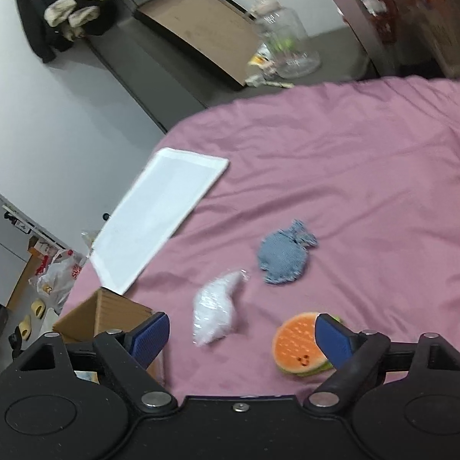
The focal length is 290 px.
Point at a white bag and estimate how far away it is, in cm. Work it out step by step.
Position in the image: (216, 310)
Opposite edges: (205, 345), (223, 275)
Size in pixels = √((223 − 205)² + (345 − 275)²) = 72 px
Physical size ≈ 7.6 cm
Distance from the camera = focal length × physical size / size in pixels = 290 × 7.6 / 72 = 30.6 cm
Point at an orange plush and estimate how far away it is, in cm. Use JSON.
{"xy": [296, 342], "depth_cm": 21.8}
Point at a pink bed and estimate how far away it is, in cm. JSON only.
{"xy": [386, 187], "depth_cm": 27.9}
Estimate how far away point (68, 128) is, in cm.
123.5
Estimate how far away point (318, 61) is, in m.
0.583
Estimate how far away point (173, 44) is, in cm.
64.6
